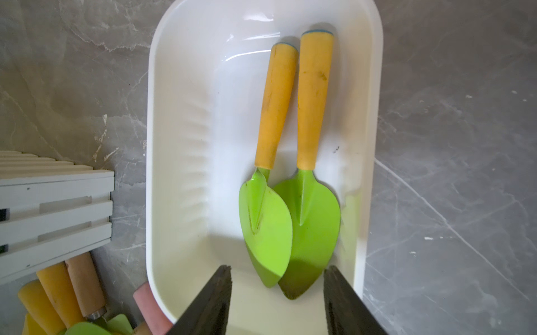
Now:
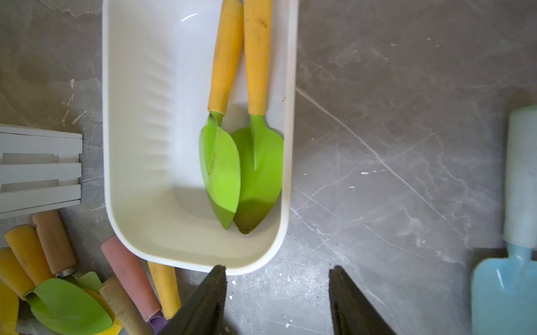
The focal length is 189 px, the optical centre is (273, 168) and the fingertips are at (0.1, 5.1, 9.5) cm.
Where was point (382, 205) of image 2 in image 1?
[449, 275]
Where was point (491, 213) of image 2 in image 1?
out of view
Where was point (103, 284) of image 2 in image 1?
[134, 331]
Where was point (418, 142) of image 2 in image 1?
[497, 209]
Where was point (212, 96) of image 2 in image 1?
[260, 151]
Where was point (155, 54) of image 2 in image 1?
[195, 99]
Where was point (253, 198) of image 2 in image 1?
[300, 258]
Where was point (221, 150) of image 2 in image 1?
[271, 213]
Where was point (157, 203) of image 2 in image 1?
[193, 255]
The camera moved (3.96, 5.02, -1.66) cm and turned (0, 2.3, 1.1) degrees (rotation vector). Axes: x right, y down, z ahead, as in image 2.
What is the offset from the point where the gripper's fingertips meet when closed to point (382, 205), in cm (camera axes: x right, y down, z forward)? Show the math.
Same point in image 1: (449, 275)
Lens distortion: small
Without the rotation = (449, 275) rotated by (0, -2.3, -1.1) degrees = (437, 268)
Disparity in y = 268 - 205 = 63 px
Pixels from centre = 268 - 168 = 100 px
Depth = (focal length · move down - pixels from centre · move ahead) / disparity = (189 · 5.02 - 100 · (-1.66)) / 63 = (948.78 - (-166)) / 63 = 1114.78 / 63 = 17.7 cm
Right of the camera ≈ 10.2 cm
Down from the camera ≈ 3.2 cm
From the fingertips = (right, down, depth) - fingertips = (10.2, 3.2, 17.7) - (0.1, 5.1, 9.5) = (10.1, -1.9, 8.2) cm
Would closing now pinch that exact spot? no
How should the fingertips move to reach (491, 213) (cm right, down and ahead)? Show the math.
Same point in image 1: out of view, so can't triangulate
Estimated depth ≈ 16.7 cm
Right of the camera ≈ 19.3 cm
Down from the camera ≈ 3.7 cm
From the fingertips = (right, down, depth) - fingertips = (19.3, 3.7, 16.7) - (0.1, 5.1, 9.5) = (19.2, -1.4, 7.2) cm
Would closing now pinch that exact spot? no
